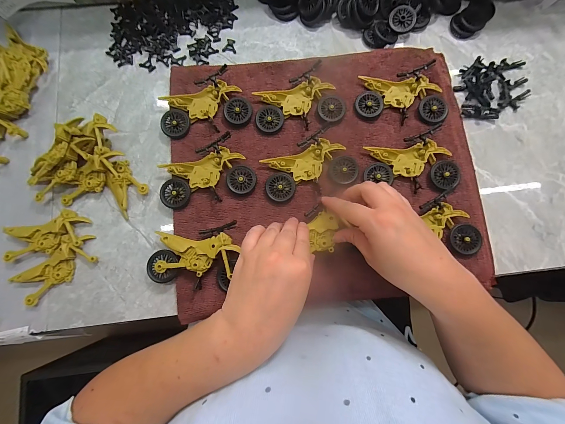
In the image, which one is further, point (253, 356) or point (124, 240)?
point (124, 240)

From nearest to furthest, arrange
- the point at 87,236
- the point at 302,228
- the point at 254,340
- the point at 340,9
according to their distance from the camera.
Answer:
the point at 254,340 → the point at 302,228 → the point at 87,236 → the point at 340,9

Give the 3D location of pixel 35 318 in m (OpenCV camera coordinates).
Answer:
(-0.295, 0.127, 0.302)

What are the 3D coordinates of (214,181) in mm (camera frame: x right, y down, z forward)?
(-86, -38, 319)

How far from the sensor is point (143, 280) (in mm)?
309

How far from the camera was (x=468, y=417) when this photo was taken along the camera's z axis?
0.679 feet

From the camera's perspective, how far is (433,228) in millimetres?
310

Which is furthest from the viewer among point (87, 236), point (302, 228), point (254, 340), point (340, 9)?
point (340, 9)

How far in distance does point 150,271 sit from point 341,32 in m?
0.424

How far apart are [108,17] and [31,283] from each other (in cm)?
38.8

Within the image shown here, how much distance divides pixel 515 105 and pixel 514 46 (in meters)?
0.101

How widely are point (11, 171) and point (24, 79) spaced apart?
124 millimetres

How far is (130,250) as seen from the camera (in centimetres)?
31.6

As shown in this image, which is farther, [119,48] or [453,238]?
[119,48]

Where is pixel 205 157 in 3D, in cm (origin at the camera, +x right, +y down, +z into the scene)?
(-9.8, -7.0, 32.1)

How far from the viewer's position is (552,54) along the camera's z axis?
0.369m

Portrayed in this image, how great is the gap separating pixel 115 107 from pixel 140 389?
347 mm

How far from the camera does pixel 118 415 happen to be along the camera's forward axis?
223 mm

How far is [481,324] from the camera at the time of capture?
223 millimetres

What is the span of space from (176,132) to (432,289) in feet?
1.117

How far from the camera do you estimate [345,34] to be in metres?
0.376

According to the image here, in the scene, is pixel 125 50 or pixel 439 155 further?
pixel 125 50

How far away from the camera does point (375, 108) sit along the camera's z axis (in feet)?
1.113
